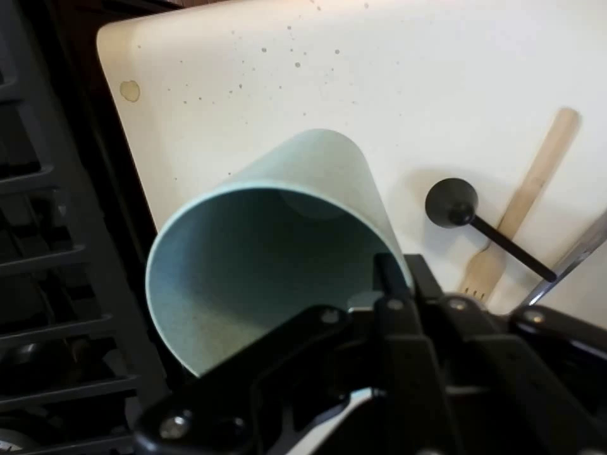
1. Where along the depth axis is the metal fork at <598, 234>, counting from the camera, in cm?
Depth: 31.9cm.
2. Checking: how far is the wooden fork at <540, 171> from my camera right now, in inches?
About 12.1in.
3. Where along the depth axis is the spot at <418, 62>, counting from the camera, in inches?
Estimated at 11.3in.
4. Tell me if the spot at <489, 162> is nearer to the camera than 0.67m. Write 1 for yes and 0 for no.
1
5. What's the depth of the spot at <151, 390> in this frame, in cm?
I'd estimate 34.4cm.
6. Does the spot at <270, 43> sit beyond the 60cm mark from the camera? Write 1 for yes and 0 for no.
0
